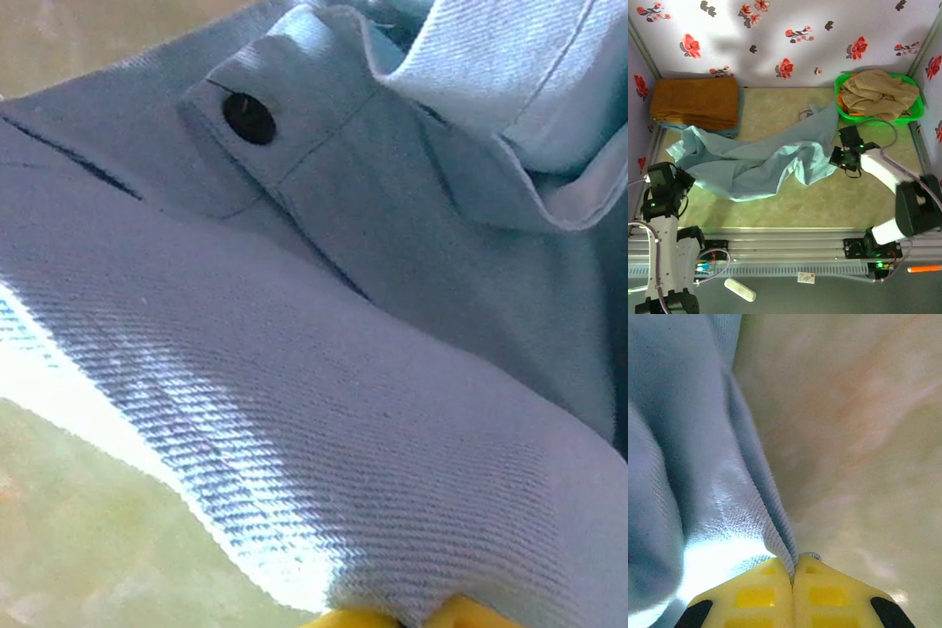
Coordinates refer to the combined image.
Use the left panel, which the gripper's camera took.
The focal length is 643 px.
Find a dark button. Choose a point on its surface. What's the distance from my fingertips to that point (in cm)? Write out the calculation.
Where the fingertips would meet: at (411, 591), depth ≈ 9.5 cm
Dark button: at (249, 117), depth ≈ 20.7 cm
Forward = object depth - fingertip depth = 20.7 - 9.5 = 11.2 cm
Right of the fingertips ≈ -5.2 cm
Down from the fingertips ≈ -11.9 cm
Distance = √(forward² + right² + down²) = √(11.2² + (-5.2)² + (-11.9)²) = 17.1 cm
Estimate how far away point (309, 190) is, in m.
0.214
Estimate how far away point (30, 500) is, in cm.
18.1
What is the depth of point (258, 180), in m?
0.207
